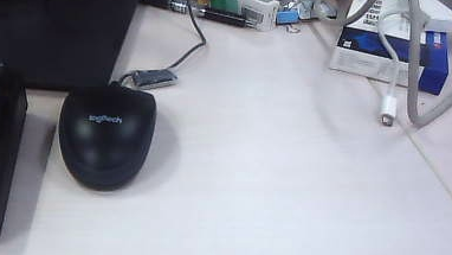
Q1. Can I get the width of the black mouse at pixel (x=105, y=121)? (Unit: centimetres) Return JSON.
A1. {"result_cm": 5.7}

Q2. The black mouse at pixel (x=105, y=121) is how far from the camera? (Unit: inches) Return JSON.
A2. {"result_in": 12.9}

